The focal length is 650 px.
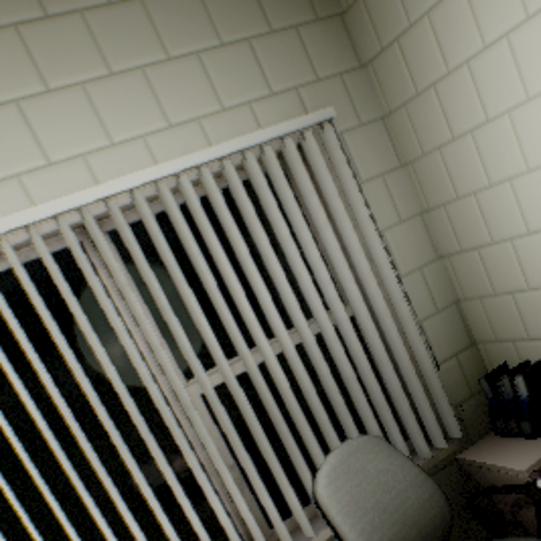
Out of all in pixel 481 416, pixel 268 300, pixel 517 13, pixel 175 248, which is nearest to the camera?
pixel 517 13

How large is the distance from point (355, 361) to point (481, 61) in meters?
1.39

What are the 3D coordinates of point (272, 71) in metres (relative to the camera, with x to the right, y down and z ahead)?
(0.05, -0.86, 3.18)

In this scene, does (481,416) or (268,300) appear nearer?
(268,300)

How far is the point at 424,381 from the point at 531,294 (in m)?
0.72

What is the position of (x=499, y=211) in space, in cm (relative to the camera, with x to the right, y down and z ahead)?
(103, -26, 284)

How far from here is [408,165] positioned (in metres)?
3.33

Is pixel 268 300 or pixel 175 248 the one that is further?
pixel 175 248

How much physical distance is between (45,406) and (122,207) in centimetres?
87

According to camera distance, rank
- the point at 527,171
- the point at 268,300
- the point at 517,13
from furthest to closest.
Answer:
the point at 268,300, the point at 527,171, the point at 517,13

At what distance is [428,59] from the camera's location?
2925mm

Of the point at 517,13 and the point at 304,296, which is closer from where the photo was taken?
the point at 517,13

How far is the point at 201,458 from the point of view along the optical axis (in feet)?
9.77

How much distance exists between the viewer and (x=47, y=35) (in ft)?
9.49

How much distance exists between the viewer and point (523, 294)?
2.89 meters

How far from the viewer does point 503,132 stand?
266cm

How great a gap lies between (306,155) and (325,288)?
609mm

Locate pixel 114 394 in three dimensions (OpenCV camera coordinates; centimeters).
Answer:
(-65, 55, 293)

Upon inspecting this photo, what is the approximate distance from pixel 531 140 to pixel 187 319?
1.67m

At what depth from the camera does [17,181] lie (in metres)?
2.77

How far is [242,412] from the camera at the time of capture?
2822mm

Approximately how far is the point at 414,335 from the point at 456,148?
881 mm

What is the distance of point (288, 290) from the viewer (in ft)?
9.52
